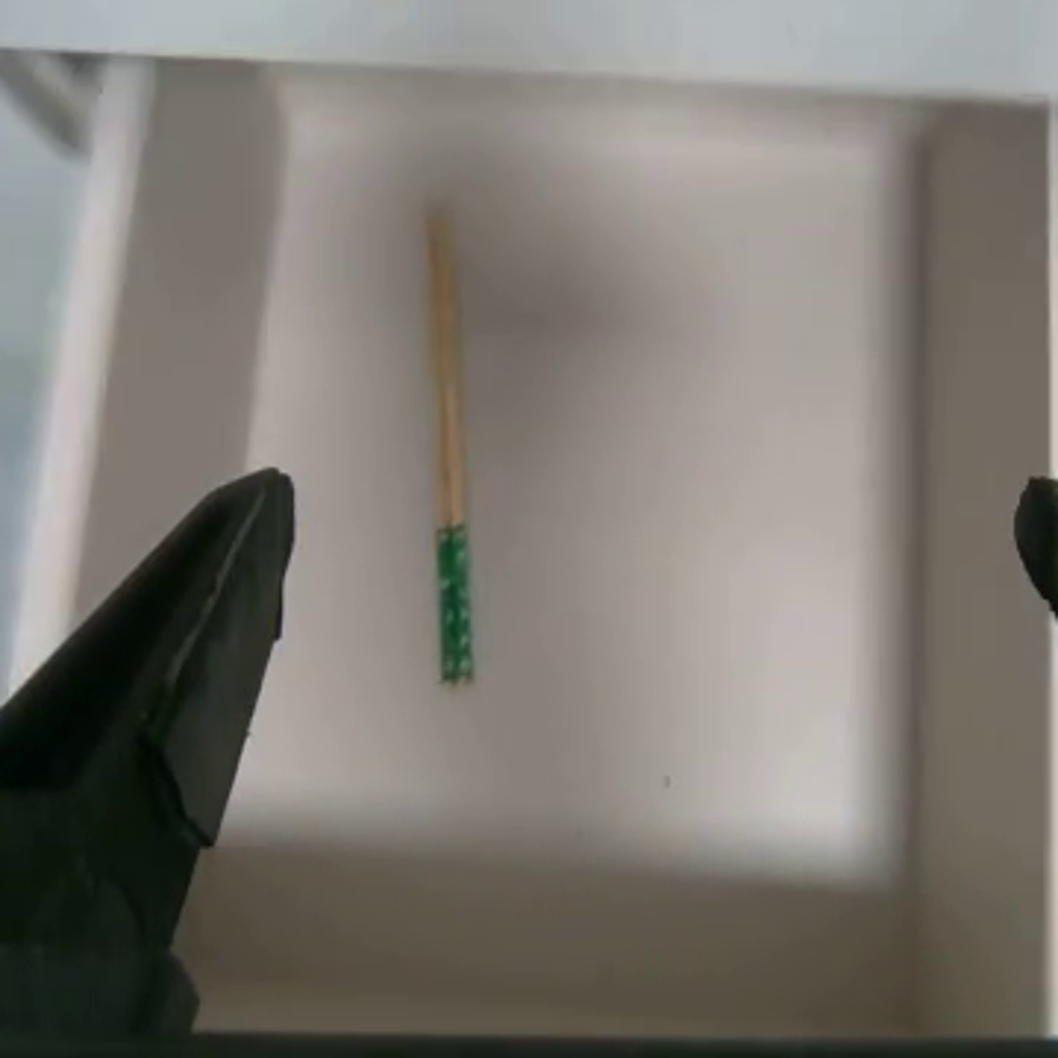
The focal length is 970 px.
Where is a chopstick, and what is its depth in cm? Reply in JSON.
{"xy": [445, 483], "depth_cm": 45.9}
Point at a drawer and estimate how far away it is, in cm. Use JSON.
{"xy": [98, 442], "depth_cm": 32.9}
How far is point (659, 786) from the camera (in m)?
0.442
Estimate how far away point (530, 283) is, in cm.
45.6
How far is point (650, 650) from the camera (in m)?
0.448
